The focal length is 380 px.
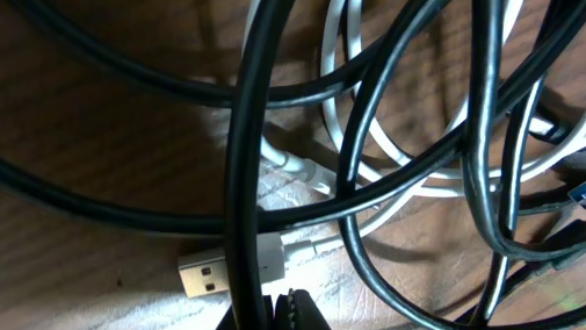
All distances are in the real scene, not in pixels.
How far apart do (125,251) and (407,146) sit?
79 mm

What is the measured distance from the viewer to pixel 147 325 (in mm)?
96

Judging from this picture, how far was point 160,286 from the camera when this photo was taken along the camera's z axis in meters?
0.093

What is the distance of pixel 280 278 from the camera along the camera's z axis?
0.097 metres

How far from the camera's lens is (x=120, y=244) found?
0.085m

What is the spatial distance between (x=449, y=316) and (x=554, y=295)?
0.062 meters

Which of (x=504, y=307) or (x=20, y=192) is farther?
(x=504, y=307)

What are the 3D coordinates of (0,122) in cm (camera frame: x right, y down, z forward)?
(-5.5, -0.8, 6.7)

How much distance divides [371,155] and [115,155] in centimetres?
6.5

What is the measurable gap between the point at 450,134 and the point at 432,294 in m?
0.073

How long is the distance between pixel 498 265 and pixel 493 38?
0.079 metres

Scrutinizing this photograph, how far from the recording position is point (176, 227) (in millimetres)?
82

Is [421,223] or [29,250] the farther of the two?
[421,223]

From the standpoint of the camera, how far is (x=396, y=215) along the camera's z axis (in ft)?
0.379

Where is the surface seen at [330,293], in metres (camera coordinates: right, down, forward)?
(0.011, 0.040, 0.117)

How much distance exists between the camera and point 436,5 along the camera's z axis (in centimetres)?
7.7

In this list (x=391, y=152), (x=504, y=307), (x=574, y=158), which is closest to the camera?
(x=391, y=152)

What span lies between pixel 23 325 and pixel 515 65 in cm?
14.6

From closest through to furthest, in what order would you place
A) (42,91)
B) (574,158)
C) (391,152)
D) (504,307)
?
(42,91)
(391,152)
(574,158)
(504,307)

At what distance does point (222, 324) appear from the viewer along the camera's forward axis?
7.2 centimetres

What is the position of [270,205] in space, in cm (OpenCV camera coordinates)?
(-0.6, 1.0, 9.8)

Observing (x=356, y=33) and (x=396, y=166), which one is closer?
(x=356, y=33)

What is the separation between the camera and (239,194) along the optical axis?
6.6 cm
